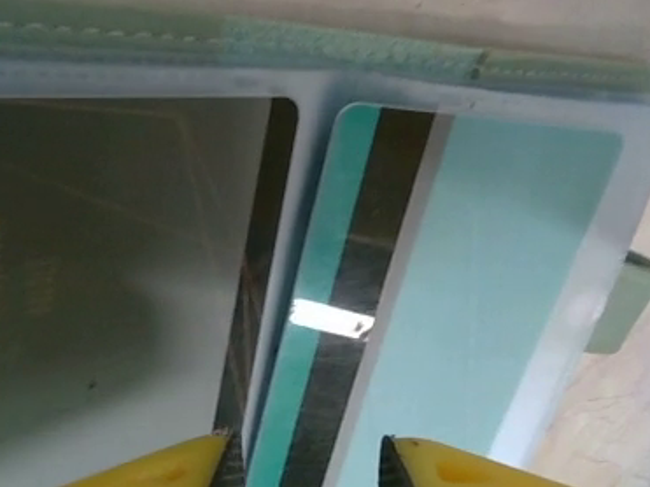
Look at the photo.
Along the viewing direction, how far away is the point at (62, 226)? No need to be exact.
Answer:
0.08 metres
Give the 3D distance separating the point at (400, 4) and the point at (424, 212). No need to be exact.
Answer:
0.03 metres
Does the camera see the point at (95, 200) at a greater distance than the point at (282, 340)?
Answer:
No
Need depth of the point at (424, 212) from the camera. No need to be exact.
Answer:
0.11 metres
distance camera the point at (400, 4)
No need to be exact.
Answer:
0.10 metres
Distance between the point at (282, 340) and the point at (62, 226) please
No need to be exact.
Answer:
0.04 metres
